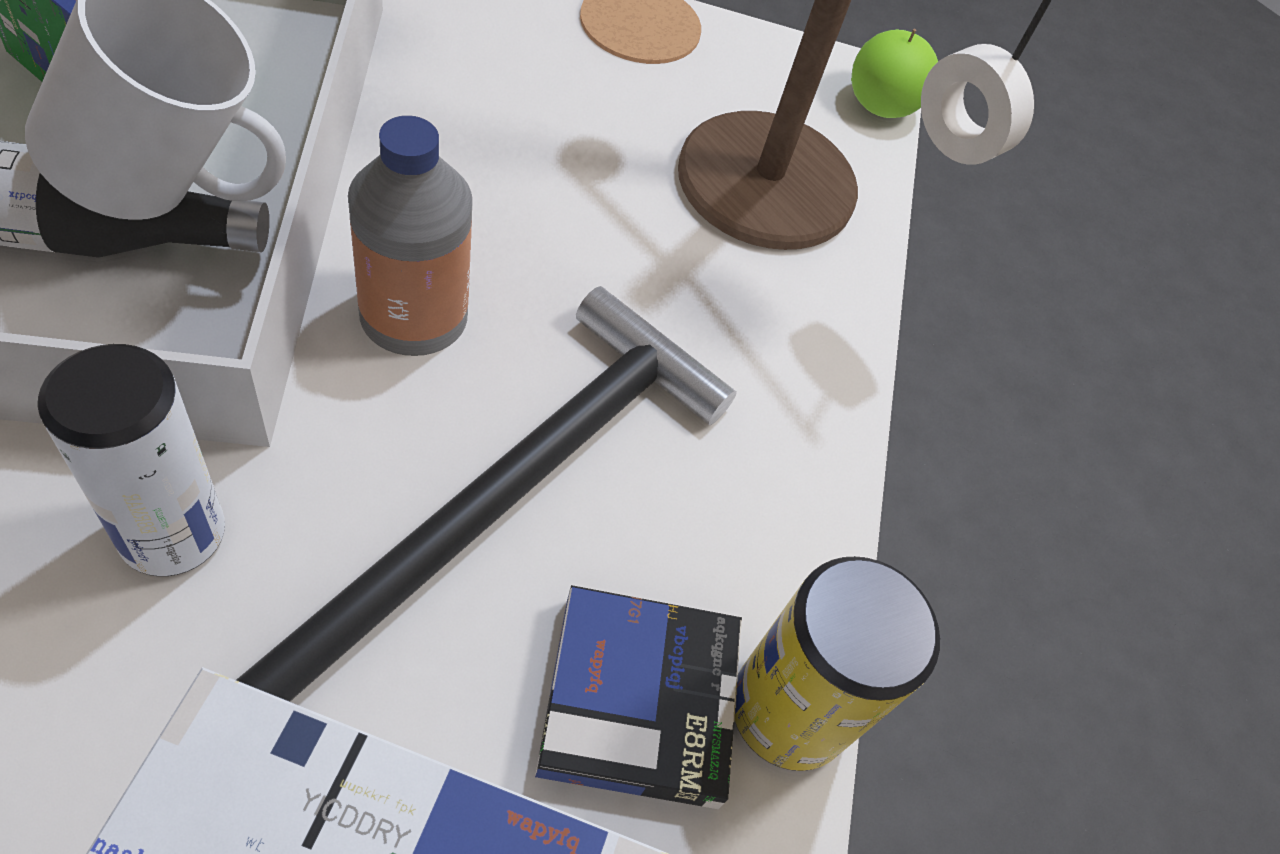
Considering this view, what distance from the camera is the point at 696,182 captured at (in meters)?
0.73

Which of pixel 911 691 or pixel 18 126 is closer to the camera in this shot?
pixel 911 691

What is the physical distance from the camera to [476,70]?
77.6 centimetres

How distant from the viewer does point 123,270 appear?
62.1cm

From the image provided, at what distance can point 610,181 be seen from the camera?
0.74 m

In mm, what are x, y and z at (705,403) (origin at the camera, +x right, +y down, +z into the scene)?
(39, -14, 617)

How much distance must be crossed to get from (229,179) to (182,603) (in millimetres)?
297

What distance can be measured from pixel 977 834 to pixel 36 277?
112.9 cm

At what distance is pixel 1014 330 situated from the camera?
1.68m

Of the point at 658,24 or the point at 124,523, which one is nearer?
the point at 124,523

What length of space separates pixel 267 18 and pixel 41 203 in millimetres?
267

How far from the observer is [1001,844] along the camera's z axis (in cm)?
121.7

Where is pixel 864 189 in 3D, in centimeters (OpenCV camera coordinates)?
(17.0, -18.0, 77.6)

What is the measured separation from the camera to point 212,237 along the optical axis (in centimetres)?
60.6

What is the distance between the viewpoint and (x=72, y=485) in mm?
545

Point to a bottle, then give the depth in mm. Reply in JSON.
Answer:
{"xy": [102, 235], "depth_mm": 590}

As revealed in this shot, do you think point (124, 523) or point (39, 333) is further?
point (39, 333)

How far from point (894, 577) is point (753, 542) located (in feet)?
0.48
